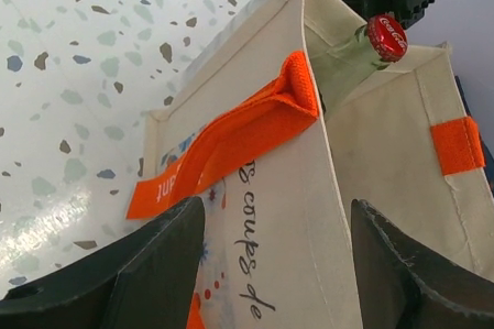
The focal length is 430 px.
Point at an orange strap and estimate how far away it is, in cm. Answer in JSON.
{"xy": [458, 142], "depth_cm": 31.0}
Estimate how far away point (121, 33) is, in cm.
45.5
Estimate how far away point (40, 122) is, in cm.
37.6
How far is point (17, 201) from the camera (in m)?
0.346
